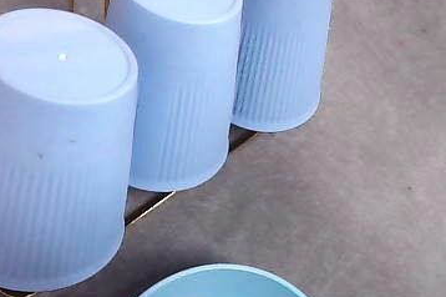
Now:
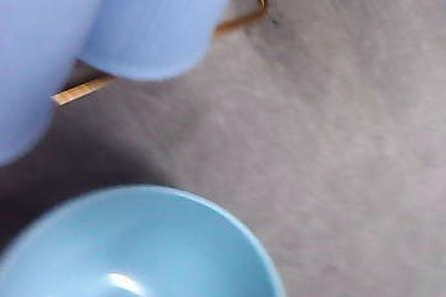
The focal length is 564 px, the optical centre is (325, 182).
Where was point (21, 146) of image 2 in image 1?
[104, 258]
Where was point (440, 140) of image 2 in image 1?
out of view
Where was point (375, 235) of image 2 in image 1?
[425, 273]
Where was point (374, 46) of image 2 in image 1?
[384, 113]
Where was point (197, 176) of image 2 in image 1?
[252, 257]
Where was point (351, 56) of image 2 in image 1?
[366, 127]
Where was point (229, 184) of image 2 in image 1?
[280, 257]
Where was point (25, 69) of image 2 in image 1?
[90, 195]
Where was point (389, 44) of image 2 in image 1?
[398, 107]
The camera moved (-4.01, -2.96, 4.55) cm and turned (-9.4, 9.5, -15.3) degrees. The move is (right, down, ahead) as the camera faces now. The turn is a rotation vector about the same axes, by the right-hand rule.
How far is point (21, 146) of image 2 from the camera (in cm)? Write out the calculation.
In image 1: (104, 258)
Lens distortion: small
With the camera's turn undone = (104, 258) rotated by (9.4, -9.5, 15.3) degrees = (-13, 89)
Shift in y = 89 - 146 = -57 px
Pixels from centre = 89 - 182 = -93 px
Depth = (focal length × move down - pixels from centre × move ahead) / shift = (564 × (-2.96) - (-93) × 4.55) / (-57) = (-1669.44 - (-423.15)) / (-57) = -1246.29 / (-57) = 21.9 cm
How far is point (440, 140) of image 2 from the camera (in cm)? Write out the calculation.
In image 1: out of view, so can't triangulate
Depth ≈ 44.4 cm
